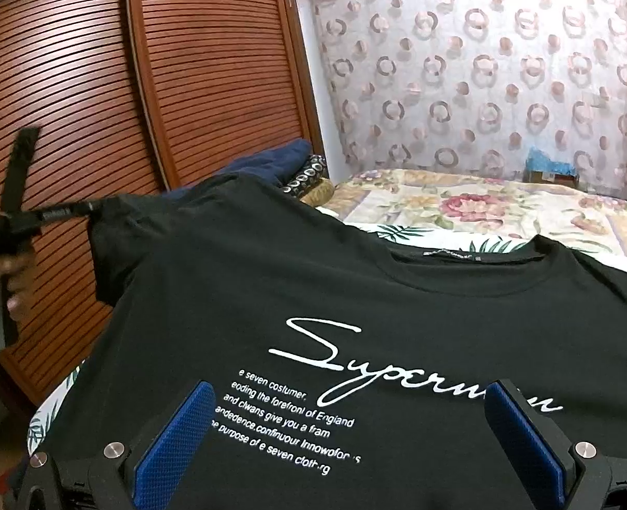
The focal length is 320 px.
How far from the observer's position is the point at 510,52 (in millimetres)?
1350

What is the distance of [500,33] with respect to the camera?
4.338 feet

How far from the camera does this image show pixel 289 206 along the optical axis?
34.8 cm

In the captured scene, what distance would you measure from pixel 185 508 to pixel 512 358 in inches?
9.19

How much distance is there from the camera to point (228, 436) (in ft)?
0.583

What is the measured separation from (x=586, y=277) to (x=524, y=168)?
185.5cm

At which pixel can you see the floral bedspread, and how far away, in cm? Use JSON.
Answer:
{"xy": [481, 206], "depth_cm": 105.3}

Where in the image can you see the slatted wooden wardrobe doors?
(93, 92)

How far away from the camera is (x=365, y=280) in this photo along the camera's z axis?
0.289m

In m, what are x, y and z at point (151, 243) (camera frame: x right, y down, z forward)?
(-0.158, -0.014, 0.285)

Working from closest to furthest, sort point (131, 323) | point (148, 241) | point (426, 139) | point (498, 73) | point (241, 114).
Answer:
point (131, 323)
point (148, 241)
point (241, 114)
point (498, 73)
point (426, 139)

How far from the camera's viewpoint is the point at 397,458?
5.63 inches

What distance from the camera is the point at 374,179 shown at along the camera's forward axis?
1.426 metres

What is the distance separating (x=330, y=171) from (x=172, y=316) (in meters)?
2.320

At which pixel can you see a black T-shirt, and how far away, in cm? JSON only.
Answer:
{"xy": [404, 274], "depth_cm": 29.1}

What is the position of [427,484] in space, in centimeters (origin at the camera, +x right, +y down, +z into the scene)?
(5.6, 11.6, 12.4)

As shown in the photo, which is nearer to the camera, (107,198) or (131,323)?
(131,323)

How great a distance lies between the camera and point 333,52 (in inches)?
76.65

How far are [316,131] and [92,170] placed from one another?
0.977 meters

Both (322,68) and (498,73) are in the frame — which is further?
(322,68)
